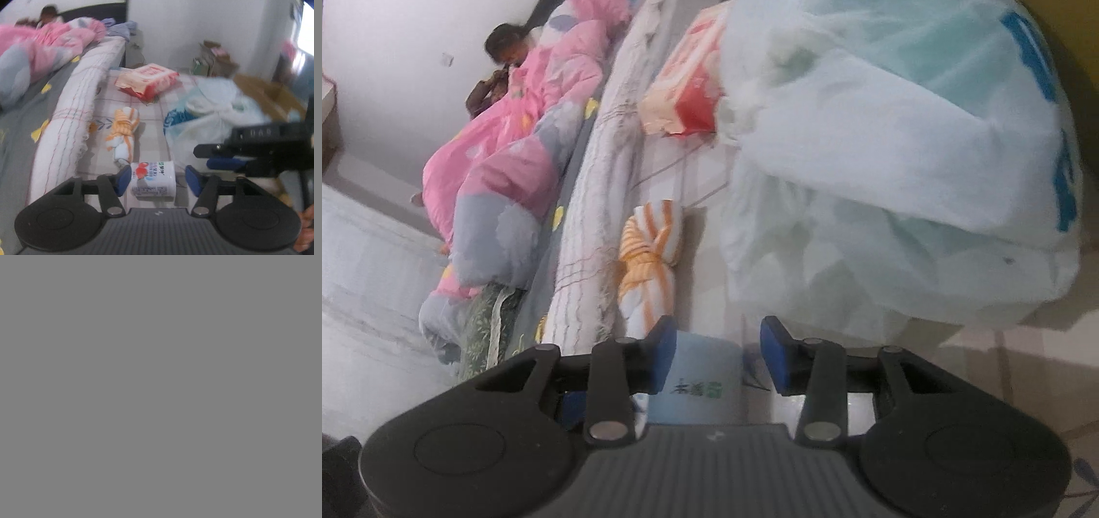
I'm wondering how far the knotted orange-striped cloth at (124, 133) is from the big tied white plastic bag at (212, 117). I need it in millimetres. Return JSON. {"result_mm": 160}
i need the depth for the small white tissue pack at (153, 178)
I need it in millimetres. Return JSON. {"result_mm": 176}
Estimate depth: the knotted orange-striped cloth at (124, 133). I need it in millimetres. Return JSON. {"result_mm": 257}
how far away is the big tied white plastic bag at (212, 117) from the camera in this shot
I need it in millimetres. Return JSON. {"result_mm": 246}
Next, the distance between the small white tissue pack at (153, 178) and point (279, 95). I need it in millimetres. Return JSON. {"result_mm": 591}
